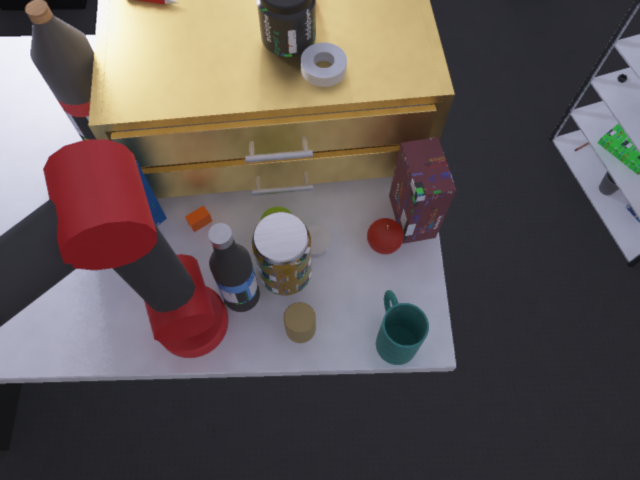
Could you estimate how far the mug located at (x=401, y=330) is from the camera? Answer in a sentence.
Looking through the camera, the mug located at (x=401, y=330) is about 90.6 centimetres away.

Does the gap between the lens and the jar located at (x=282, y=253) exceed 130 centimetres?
no

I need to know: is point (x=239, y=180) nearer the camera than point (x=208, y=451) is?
yes

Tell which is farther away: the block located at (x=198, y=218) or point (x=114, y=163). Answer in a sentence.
Of the block located at (x=198, y=218) and point (x=114, y=163), the more remote from the camera is the block located at (x=198, y=218).

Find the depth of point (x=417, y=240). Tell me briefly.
The range from the camera to point (x=417, y=240) is 97.5 centimetres.

